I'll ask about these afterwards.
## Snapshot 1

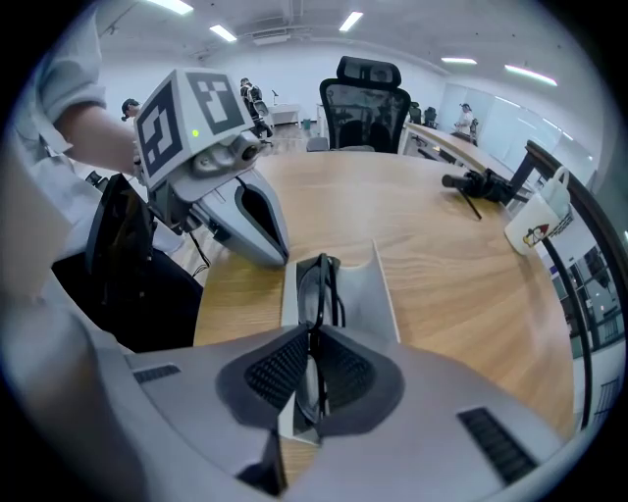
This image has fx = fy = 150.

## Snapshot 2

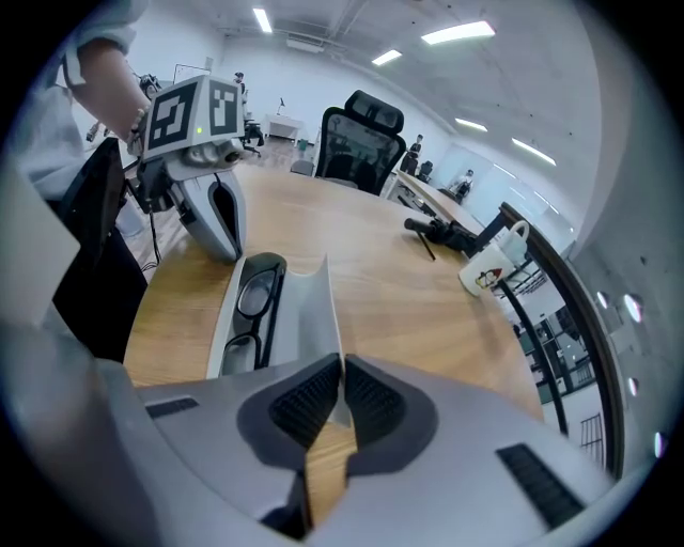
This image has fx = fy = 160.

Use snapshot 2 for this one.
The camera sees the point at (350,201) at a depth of 0.418 m.
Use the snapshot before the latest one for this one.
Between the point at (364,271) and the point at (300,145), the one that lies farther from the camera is the point at (300,145).
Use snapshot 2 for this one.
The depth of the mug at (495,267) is 0.293 m.
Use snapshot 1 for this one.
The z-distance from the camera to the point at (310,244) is 0.192 m.
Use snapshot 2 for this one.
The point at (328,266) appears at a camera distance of 0.230 m.
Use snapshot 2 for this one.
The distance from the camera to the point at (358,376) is 0.087 m.
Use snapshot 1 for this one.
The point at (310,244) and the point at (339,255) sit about 0.040 m from each other.
